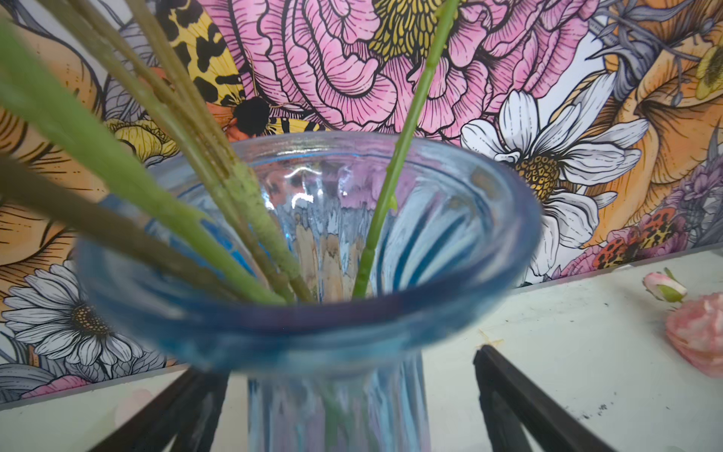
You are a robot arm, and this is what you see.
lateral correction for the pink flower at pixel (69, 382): Left
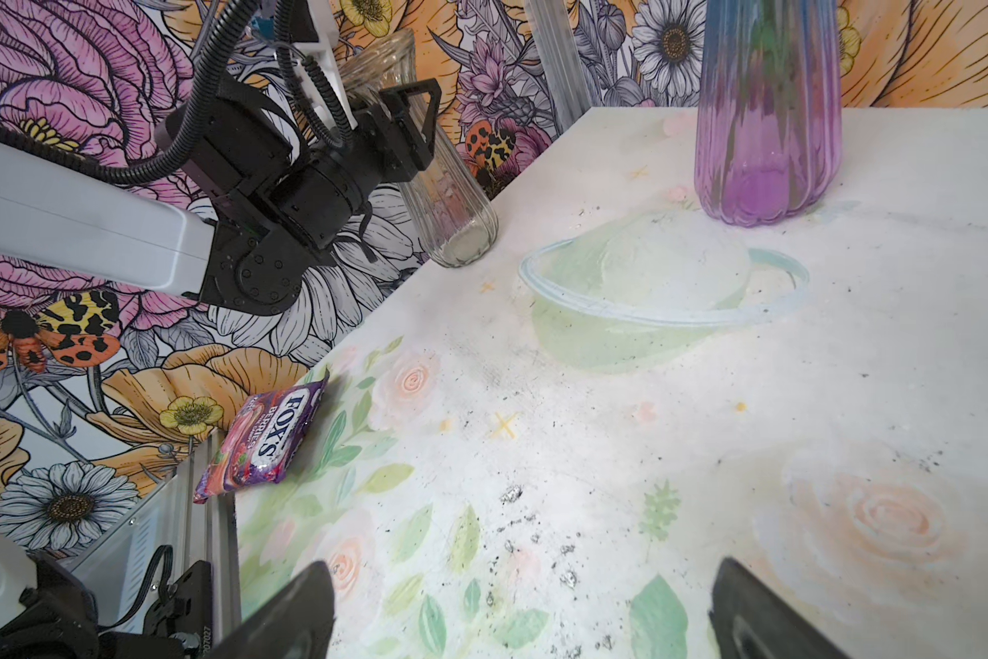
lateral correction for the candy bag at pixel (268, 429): Left
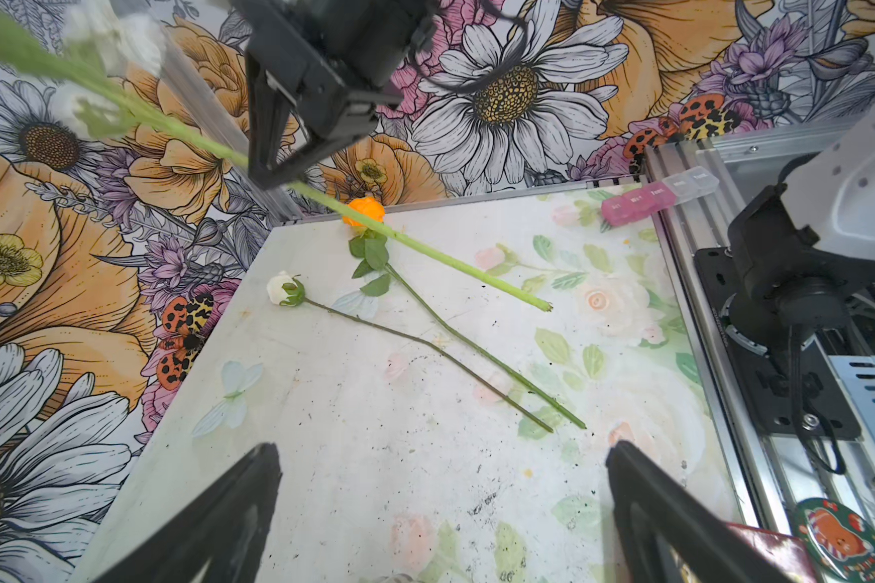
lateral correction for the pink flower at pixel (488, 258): Right
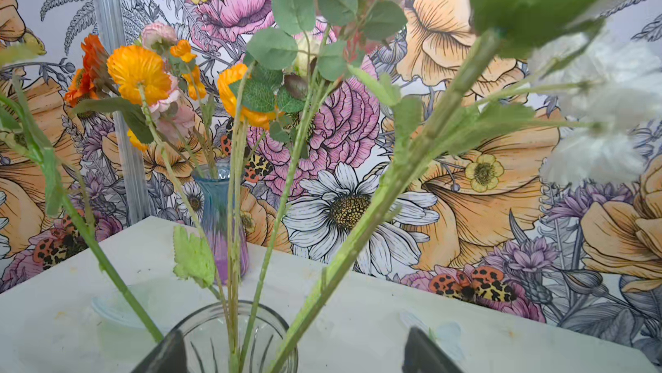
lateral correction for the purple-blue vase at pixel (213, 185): Left
